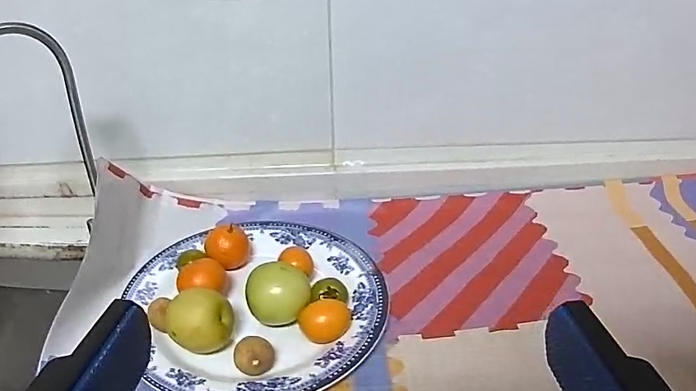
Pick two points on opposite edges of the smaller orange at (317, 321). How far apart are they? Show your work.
True size ≈ 3.8 cm
Edge pixels: (298, 321), (350, 321)
Size in pixels = 350 − 298 = 52 px
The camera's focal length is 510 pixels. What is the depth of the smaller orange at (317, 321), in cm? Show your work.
Distance from the camera = focal length × true size / size in pixels = 510 × 3.8 / 52 = 37.3 cm
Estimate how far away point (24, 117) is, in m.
0.486
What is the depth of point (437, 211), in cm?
52.0
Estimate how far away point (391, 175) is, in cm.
52.6
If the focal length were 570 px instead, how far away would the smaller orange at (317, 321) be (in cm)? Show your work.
Distance from the camera = focal length × true size / size in pixels = 570 × 3.8 / 52 = 41.7 cm
